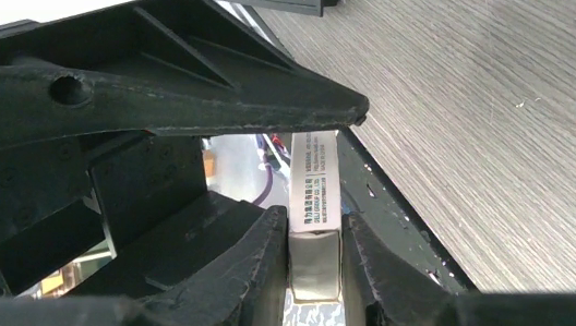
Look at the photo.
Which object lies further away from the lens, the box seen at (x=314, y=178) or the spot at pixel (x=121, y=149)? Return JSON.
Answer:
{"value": "spot at pixel (x=121, y=149)"}
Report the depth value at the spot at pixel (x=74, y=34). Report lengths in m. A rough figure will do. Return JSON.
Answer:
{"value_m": 0.14}
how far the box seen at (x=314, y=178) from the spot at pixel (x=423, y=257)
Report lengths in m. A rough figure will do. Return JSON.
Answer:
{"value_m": 0.22}
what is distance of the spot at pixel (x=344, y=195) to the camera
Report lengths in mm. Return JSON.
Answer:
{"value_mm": 434}
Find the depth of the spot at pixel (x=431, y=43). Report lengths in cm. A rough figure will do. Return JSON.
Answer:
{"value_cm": 29}
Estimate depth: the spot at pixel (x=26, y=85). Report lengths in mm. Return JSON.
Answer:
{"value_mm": 118}
